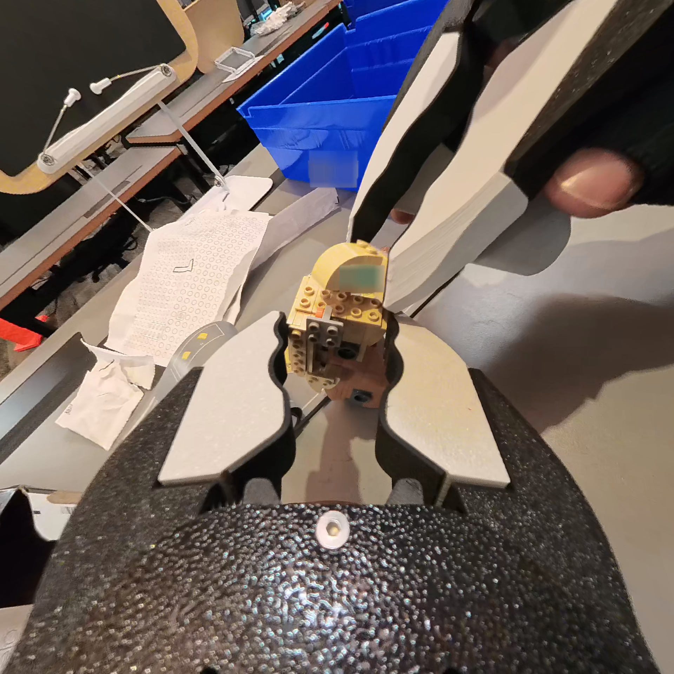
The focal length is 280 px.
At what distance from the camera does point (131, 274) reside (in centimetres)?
47.3

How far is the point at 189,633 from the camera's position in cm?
3.8

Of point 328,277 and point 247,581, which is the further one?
point 328,277

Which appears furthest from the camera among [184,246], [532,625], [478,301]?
[184,246]

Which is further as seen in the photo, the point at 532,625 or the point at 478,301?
the point at 478,301

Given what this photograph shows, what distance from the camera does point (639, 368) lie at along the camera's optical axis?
0.515 feet

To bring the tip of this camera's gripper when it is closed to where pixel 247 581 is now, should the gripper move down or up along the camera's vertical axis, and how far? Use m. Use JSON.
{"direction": "down", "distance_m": 0.048}

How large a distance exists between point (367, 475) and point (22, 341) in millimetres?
3548

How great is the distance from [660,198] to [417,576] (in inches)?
4.95

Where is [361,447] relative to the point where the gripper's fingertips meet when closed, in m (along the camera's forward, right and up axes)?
(0.047, 0.017, -0.085)

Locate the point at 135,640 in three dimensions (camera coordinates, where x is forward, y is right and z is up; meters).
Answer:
(0.038, -0.027, -0.041)

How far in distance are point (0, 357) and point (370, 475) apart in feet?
13.156

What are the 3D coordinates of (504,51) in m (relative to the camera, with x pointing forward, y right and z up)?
(0.107, 0.063, 0.108)

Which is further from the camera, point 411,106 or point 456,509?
point 411,106

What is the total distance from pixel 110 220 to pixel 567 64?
182.4cm

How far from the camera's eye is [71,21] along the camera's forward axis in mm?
332

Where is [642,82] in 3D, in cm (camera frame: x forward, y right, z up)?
(6.1, 6.6, 5.5)

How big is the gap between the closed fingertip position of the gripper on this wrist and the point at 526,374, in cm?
12.8

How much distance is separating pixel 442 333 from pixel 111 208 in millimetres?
1622

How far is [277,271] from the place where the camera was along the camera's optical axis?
32.7cm

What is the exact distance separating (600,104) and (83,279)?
391.0 cm

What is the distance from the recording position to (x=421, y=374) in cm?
8.9

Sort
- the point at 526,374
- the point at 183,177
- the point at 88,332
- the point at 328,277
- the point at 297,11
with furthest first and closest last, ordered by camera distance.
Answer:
the point at 183,177 > the point at 297,11 > the point at 88,332 > the point at 526,374 > the point at 328,277

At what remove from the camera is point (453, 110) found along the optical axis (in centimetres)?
11.1

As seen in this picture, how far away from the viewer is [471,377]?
88 millimetres

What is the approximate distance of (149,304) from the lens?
0.344m

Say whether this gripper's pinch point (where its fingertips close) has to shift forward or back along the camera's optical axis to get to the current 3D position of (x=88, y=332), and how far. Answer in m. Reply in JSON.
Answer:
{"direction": "forward", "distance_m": 0.277}
